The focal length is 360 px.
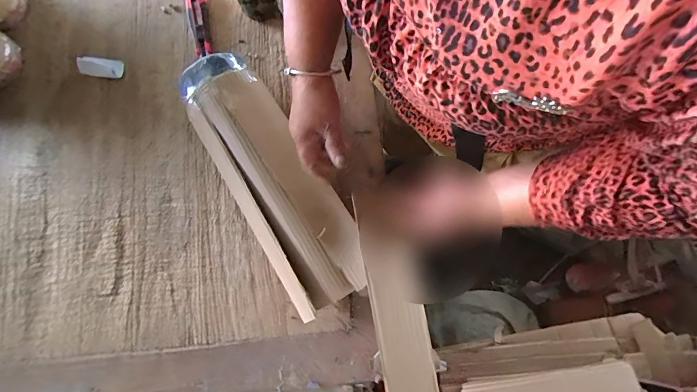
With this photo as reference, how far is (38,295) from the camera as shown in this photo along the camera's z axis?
62.7 cm

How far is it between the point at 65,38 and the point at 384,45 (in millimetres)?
800

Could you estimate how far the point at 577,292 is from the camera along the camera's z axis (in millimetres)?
1167

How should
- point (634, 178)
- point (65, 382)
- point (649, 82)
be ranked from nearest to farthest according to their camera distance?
1. point (649, 82)
2. point (634, 178)
3. point (65, 382)

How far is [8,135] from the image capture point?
687mm

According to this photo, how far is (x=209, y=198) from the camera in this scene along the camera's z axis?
25.76 inches

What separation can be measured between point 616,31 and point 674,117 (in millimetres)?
65

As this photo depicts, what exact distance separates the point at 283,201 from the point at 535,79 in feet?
1.356

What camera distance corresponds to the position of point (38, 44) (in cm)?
72.6

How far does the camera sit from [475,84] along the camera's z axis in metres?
0.223

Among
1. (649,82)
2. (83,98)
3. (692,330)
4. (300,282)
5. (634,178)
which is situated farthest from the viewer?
(692,330)

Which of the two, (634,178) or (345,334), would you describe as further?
(345,334)

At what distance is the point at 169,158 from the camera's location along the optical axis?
26.57 inches

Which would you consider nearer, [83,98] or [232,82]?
[232,82]

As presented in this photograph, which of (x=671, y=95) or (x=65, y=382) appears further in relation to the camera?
(x=65, y=382)

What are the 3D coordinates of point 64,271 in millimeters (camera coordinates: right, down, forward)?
(-498, 133, 630)

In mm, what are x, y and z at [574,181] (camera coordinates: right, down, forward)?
(213, -13, 337)

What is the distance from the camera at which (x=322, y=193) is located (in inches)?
22.61

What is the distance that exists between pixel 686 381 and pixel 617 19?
940 millimetres

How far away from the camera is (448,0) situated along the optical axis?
7.76 inches

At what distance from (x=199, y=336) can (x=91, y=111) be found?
477mm

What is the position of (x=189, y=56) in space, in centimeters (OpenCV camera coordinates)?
(-31.4, -27.6, 70.7)

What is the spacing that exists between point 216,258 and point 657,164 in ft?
1.995
